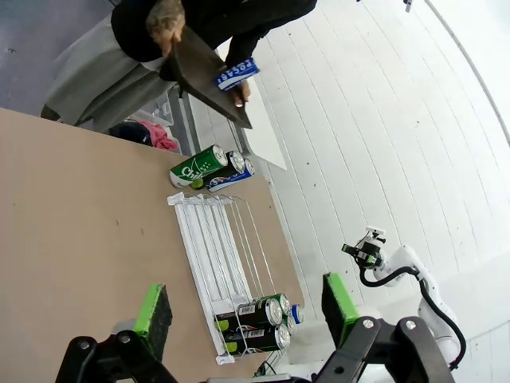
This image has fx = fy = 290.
Question: From this photo, how wide is the can near x=209, y=159, in millimeters?
Answer: 47

Question: please estimate depth for the can near x=209, y=159
I need it in millimeters.
Answer: 585

